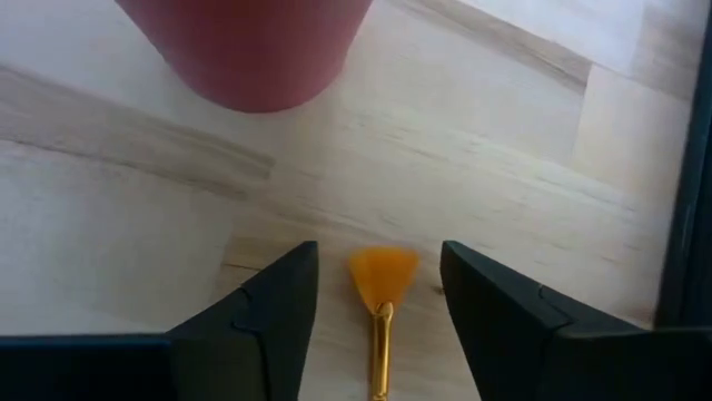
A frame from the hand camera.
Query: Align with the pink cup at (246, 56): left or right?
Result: left
